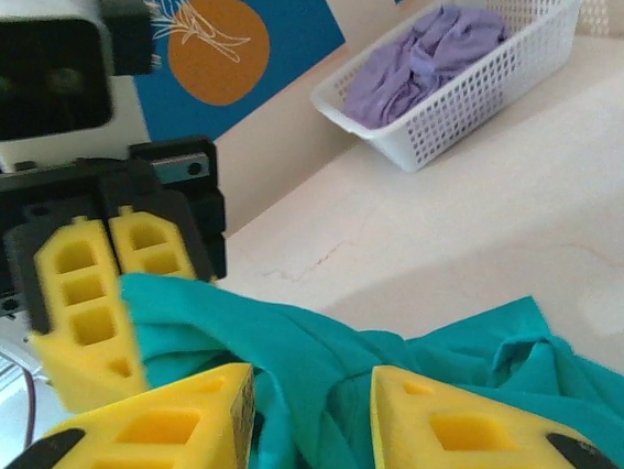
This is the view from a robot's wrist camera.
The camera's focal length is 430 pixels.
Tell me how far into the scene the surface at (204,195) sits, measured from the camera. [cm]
18.7 centimetres.
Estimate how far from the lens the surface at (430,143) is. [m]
0.571 metres.
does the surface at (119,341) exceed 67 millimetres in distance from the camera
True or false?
True.
